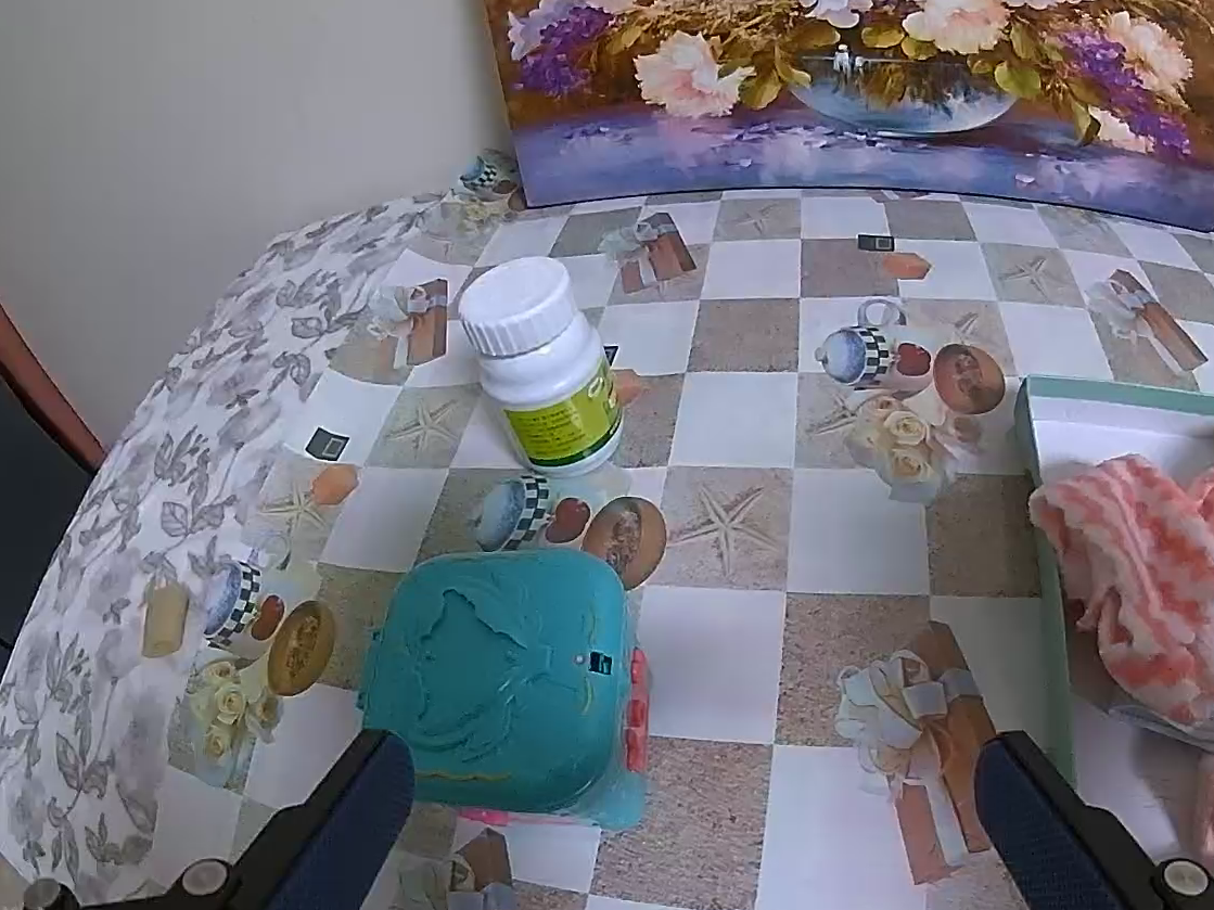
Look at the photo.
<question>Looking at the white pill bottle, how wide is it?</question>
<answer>5.5 cm</answer>
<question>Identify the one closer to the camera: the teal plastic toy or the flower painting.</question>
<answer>The teal plastic toy</answer>
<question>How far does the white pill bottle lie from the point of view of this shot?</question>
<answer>27.2 cm</answer>
